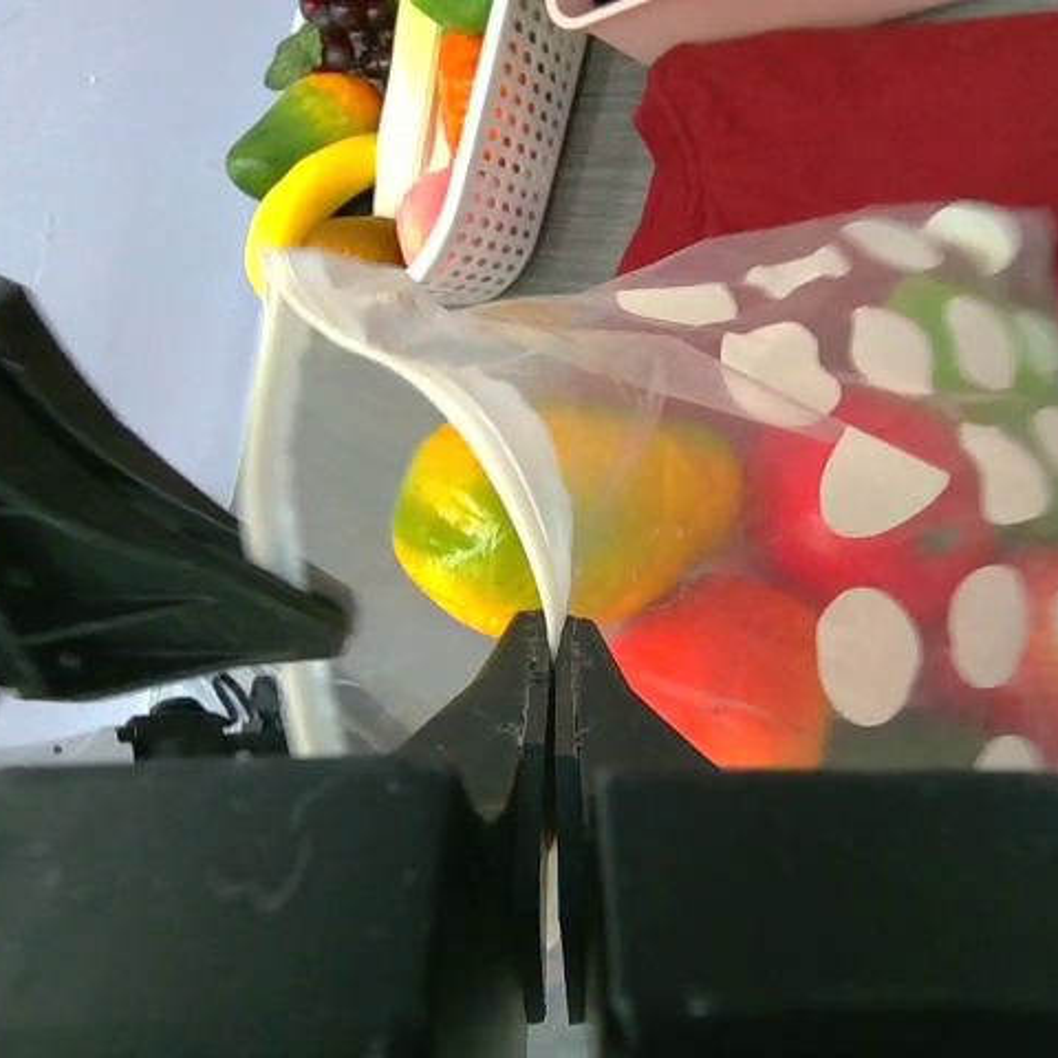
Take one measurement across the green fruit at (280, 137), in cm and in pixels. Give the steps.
Physical span ≈ 11.2 cm
Opposite edges: (227, 169), (370, 85)
Apparent span = sqrt((370 - 227)^2 + (169 - 85)^2) = 166 px
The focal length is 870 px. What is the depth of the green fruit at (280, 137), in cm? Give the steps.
Depth = focal length * physical span / apparent span = 870 * 11.2 / 166 = 58.7 cm
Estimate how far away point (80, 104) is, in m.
0.687
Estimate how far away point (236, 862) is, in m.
0.032
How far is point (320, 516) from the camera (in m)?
0.229
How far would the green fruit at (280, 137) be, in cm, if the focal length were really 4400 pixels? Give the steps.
Depth = focal length * physical span / apparent span = 4400 * 11.2 / 166 = 296.9 cm
